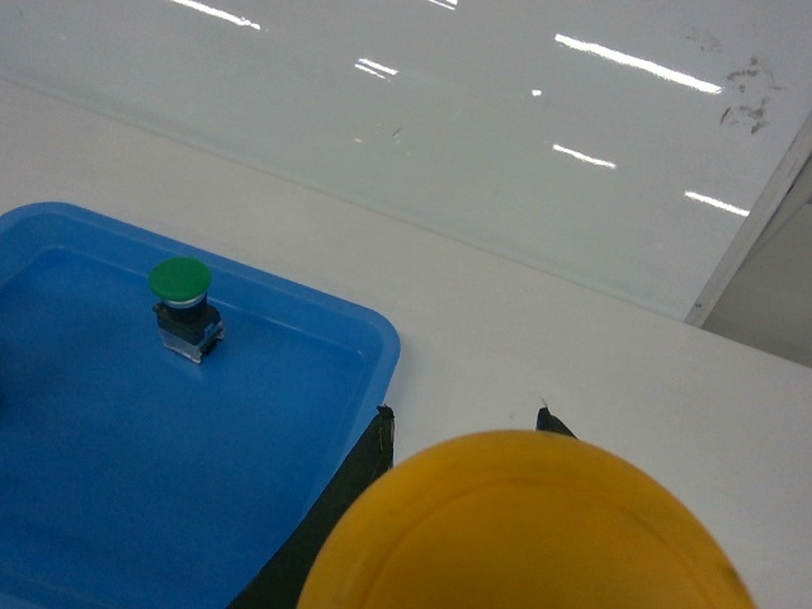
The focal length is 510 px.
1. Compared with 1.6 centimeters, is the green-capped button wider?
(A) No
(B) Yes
(B)
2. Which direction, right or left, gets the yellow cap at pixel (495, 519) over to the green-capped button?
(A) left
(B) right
(A)
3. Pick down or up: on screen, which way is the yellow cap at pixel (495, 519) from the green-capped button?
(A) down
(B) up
(A)
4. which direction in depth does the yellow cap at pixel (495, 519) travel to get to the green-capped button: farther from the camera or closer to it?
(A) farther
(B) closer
(A)
